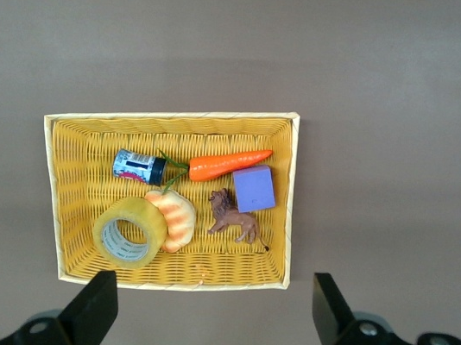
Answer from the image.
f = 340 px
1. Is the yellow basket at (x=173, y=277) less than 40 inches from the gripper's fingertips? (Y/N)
Y.
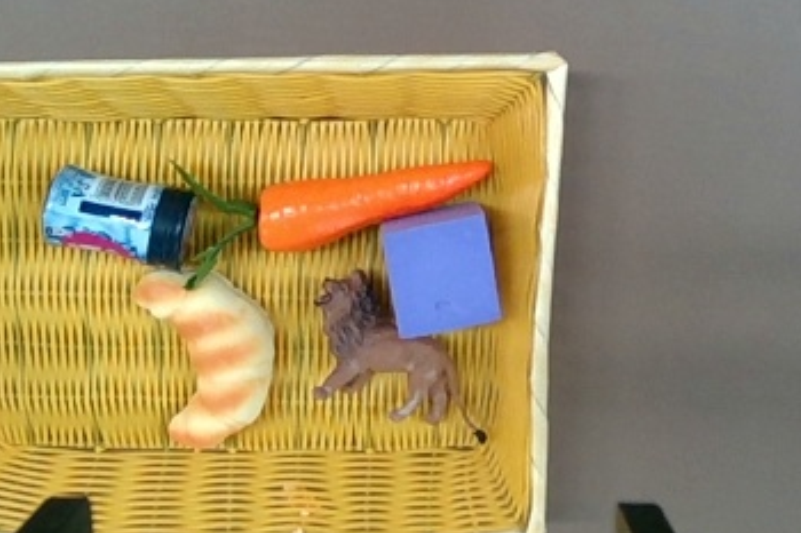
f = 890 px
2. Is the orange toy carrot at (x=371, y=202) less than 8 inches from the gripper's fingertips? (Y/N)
N.
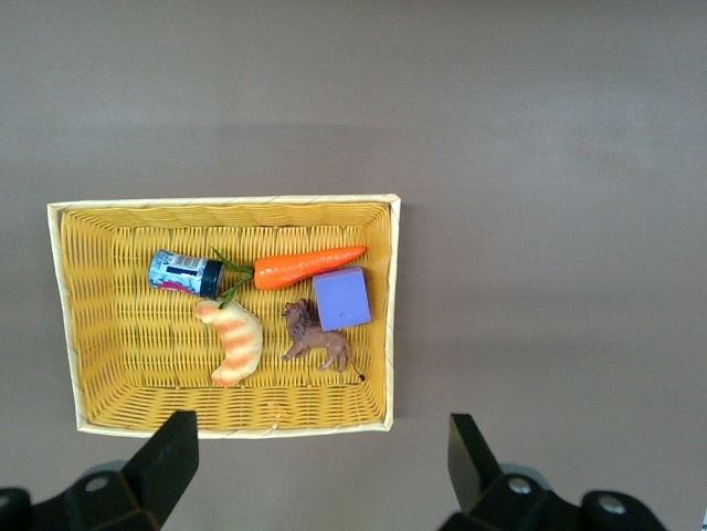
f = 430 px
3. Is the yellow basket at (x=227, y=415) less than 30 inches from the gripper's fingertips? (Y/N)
Y.
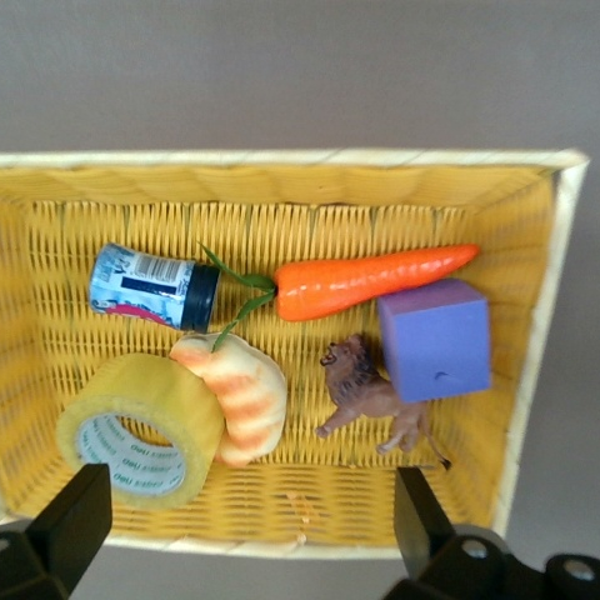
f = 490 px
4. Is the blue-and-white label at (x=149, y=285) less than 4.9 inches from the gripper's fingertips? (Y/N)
N.
